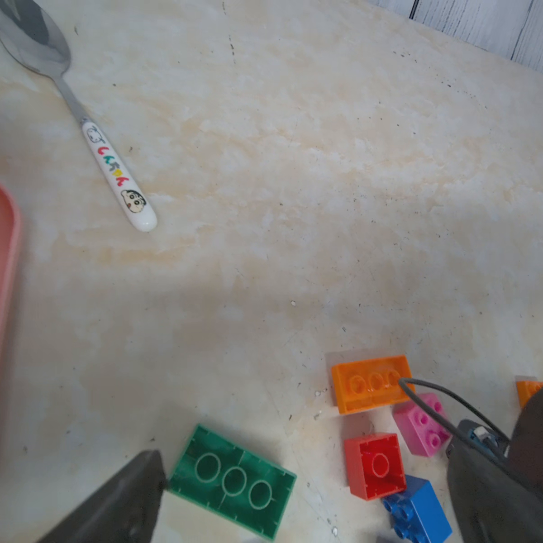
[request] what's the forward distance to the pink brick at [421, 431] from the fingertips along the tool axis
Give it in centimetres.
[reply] 8.9 cm.
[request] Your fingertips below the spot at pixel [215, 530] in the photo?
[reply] No.
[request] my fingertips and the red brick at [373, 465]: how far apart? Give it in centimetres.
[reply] 12.8 cm.
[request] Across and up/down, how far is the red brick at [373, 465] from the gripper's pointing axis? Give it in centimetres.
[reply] Right by 4.8 cm, then down by 9.8 cm.
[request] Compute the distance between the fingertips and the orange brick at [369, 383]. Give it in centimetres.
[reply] 13.0 cm.
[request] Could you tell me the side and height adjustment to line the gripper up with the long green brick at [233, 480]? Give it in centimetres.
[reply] Left by 3.6 cm, then down by 7.6 cm.
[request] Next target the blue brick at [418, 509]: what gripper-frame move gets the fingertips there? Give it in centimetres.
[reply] Right by 7.2 cm, then down by 10.7 cm, then forward by 4.5 cm.
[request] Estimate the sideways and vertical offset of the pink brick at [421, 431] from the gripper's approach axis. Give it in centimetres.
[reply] Right by 8.8 cm, then down by 9.6 cm.
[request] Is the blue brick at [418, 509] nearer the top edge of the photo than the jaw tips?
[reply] No.
